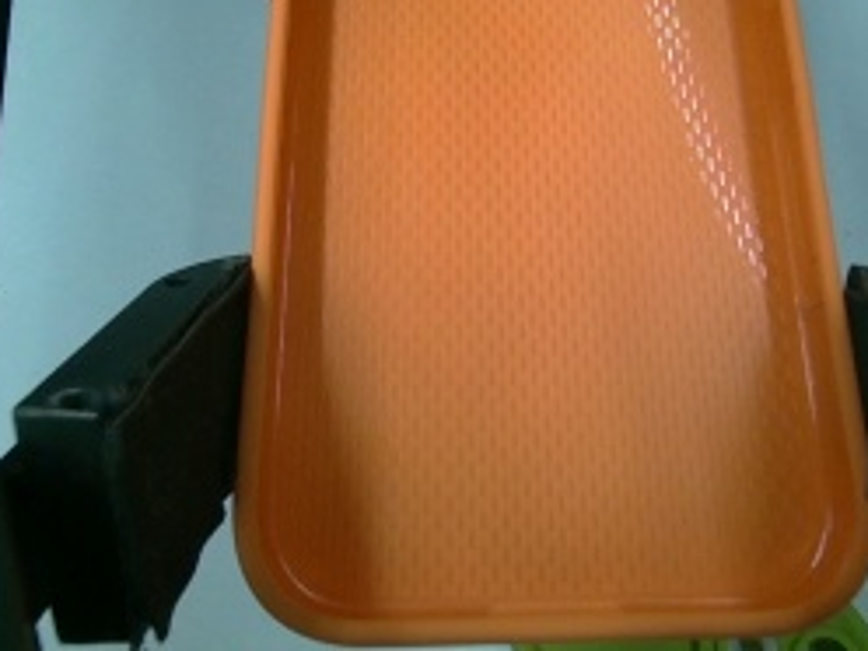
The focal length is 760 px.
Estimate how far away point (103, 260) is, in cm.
22.2
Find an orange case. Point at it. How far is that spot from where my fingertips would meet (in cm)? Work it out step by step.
Where the fingertips would meet: pixel (528, 289), depth: about 11.2 cm
Orange case: pixel (554, 442), depth: about 8.7 cm
Forward = object depth - fingertip depth = 8.7 - 11.2 = -2.5 cm
Right of the fingertips: about 0.1 cm
Down from the fingertips: about 1.6 cm
Total distance = sqrt(forward^2 + right^2 + down^2) = sqrt((-2.5)^2 + 0.1^2 + 1.6^2) = 3.0 cm
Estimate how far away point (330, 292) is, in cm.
9.2
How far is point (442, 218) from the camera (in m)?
0.10
